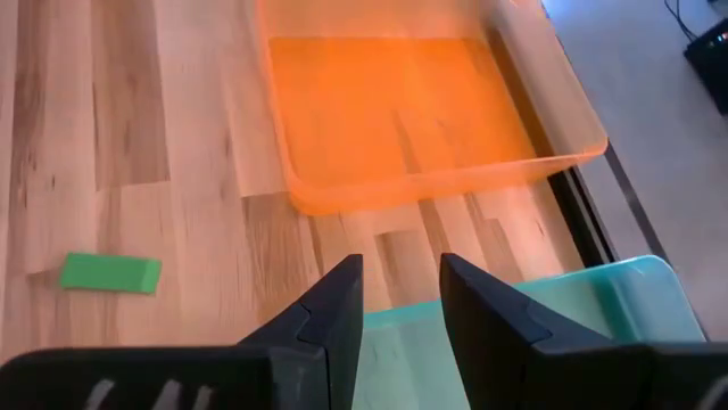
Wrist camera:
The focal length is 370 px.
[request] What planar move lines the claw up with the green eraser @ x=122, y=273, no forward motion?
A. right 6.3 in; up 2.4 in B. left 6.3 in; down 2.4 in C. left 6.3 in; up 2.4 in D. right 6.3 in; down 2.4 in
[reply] B
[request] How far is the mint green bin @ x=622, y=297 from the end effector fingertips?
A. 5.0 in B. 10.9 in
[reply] B
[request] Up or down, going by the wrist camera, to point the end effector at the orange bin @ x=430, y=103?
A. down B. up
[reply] B
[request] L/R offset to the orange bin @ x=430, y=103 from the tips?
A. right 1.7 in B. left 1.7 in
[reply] A
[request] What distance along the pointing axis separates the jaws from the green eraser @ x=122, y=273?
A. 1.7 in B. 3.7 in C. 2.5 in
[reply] B
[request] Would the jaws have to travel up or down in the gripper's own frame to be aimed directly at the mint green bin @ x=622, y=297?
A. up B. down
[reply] B
